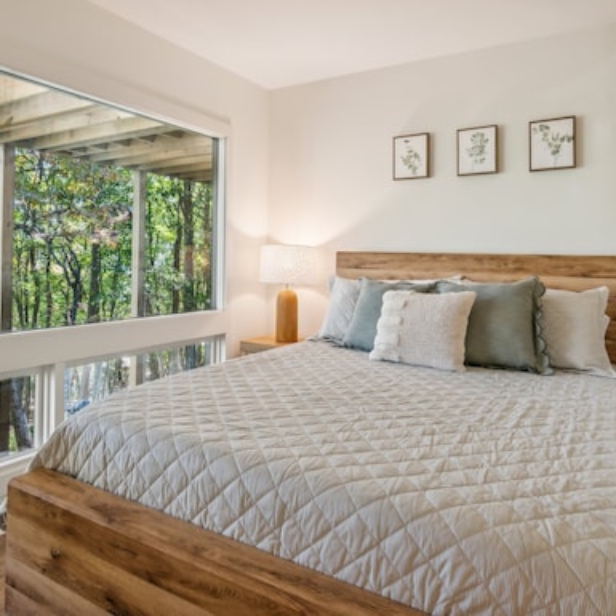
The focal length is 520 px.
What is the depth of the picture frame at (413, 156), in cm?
320.0
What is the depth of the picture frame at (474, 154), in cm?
298.4
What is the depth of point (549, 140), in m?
2.770
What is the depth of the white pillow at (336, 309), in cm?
293.0
